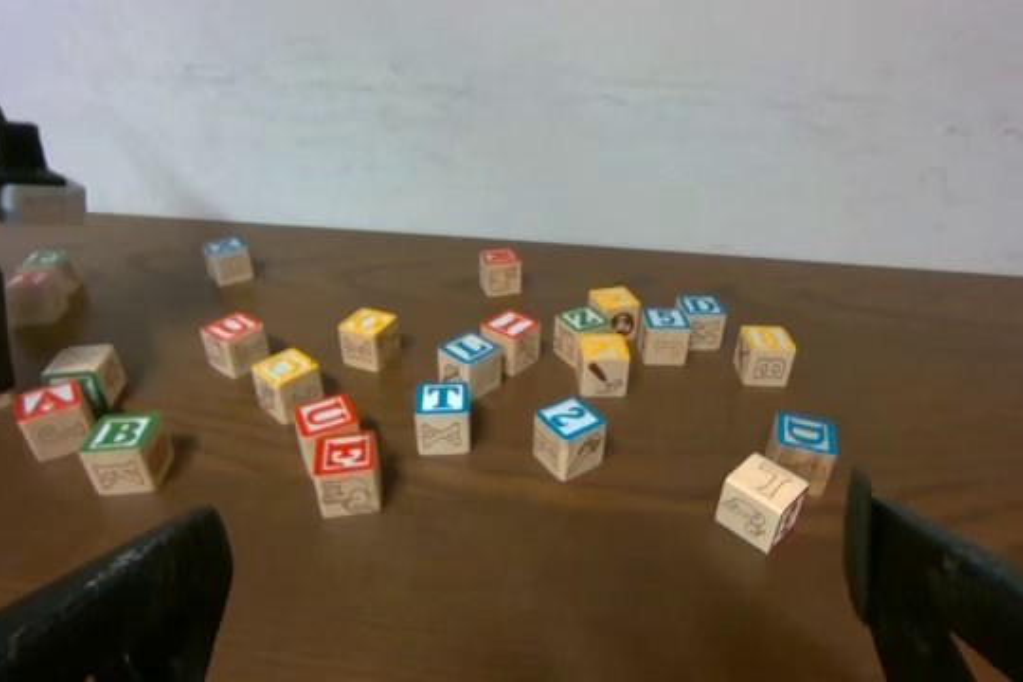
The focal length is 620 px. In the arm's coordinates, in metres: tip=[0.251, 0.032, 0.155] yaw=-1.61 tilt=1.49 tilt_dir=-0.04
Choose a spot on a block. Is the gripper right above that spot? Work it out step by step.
Block: pixel (762, 489)
Where the gripper would land: below the image
Error right in the image: about 0.112 m
Error up in the image: about 0.160 m
Image right, in the arm's axes = (cos(yaw), sin(yaw)) = (cos(-1.61), sin(-1.61)) = (-0.039, -0.999)
Image up, in the arm's axes = (-sin(yaw), cos(yaw)) = (0.999, -0.039)
Move = error right * image right + error up * image up = 0.112 * (-0.039, -0.999) + 0.160 * (0.999, -0.039) = (0.155, -0.118) m
Target = tip + move = (0.251, 0.032) + (0.155, -0.118) = (0.406, -0.086) m
Length of the move = sqrt(0.155^2 + (-0.118)^2) = 0.195 m
Lined up (within 0.02 m)? 0.195 >= 0.02, so no
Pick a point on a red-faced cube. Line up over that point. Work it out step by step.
Red-faced cube: pixel (510, 330)
Where the gripper would land: below the image
Error right in the image: about -0.017 m
Error up in the image: about 0.299 m
Image right, in the arm's axes = (cos(yaw), sin(yaw)) = (cos(-1.61), sin(-1.61)) = (-0.039, -0.999)
Image up, in the arm's axes = (-sin(yaw), cos(yaw)) = (0.999, -0.039)
Move = error right * image right + error up * image up = -0.017 * (-0.039, -0.999) + 0.299 * (0.999, -0.039) = (0.299, 0.005) m
Target = tip + move = (0.251, 0.032) + (0.299, 0.005) = (0.550, 0.037) m
Length of the move = sqrt(0.299^2 + 0.005^2) = 0.299 m
Lined up before moving (within 0.02 m)? 0.299 >= 0.02, so no
